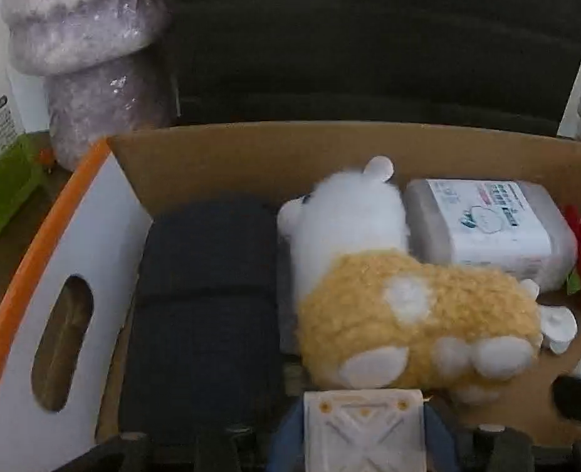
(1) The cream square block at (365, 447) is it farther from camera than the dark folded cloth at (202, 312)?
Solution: no
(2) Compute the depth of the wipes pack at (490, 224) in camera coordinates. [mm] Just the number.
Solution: 216
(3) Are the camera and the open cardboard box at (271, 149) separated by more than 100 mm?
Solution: yes
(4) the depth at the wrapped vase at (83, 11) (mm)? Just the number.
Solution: 247
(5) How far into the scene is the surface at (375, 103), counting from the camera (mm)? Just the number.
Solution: 281
